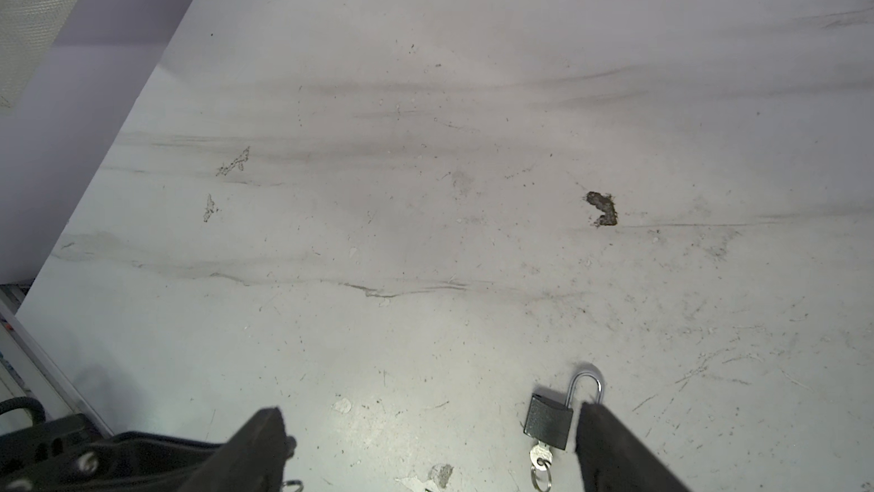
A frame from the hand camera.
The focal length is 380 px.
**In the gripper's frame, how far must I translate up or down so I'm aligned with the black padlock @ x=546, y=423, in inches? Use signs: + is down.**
7.1

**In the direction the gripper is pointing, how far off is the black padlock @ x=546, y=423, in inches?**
5.0

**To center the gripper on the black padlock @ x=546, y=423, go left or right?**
right

